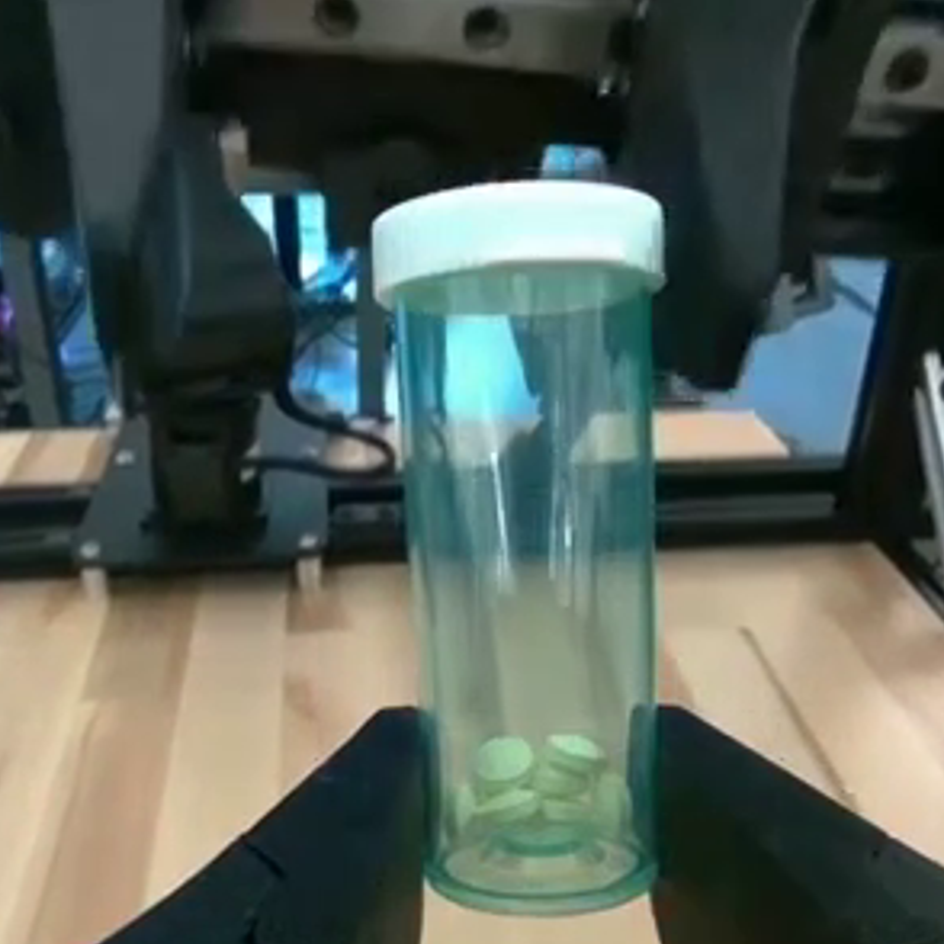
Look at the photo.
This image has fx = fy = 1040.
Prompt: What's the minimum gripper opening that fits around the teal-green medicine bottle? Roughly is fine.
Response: 0.02 m

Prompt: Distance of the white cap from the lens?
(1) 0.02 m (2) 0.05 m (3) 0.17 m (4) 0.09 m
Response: (4) 0.09 m

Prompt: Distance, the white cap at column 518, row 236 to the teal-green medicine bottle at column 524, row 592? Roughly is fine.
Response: 0.03 m

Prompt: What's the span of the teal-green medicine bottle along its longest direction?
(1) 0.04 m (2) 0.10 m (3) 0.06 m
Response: (3) 0.06 m

